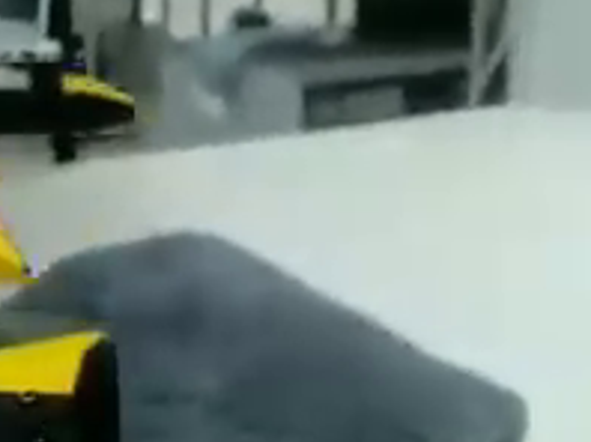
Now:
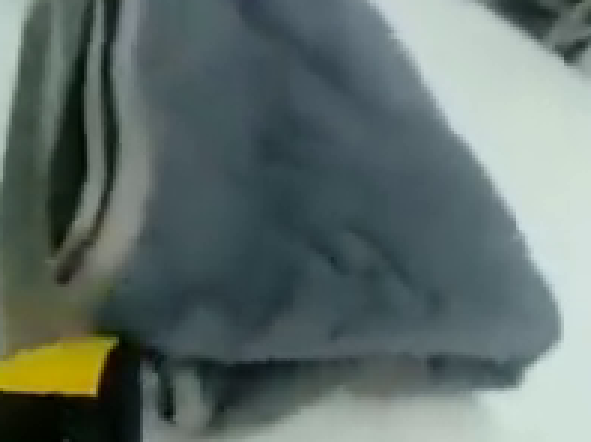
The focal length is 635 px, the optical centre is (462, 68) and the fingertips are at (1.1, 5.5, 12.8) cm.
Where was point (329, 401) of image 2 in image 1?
out of view
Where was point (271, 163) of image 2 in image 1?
out of view
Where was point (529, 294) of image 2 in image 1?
[469, 398]
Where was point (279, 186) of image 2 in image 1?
out of view
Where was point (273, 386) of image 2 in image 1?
out of view
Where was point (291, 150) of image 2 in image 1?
[170, 424]
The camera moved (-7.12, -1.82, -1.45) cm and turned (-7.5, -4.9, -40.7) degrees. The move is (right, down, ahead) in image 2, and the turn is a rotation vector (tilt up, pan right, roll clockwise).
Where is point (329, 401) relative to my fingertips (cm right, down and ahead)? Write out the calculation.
Match in image 1: out of view, so can't triangulate
Depth by eye ≈ 17.1 cm
Right of the camera ≈ -4.0 cm
Down from the camera ≈ 10.1 cm
Offset = (right, down, depth) - fingertips = (-4.0, 10.1, 17.1) - (1.1, 5.5, 12.8) = (-5.1, 4.6, 4.3) cm
Would closing now pinch that exact spot? no
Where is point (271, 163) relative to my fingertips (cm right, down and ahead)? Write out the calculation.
Match in image 1: out of view, so can't triangulate
Depth by eye ≈ 16.3 cm
Right of the camera ≈ -5.1 cm
Down from the camera ≈ 2.6 cm
Offset = (right, down, depth) - fingertips = (-5.1, 2.6, 16.3) - (1.1, 5.5, 12.8) = (-6.2, -2.9, 3.5) cm
Would closing now pinch that exact spot? no
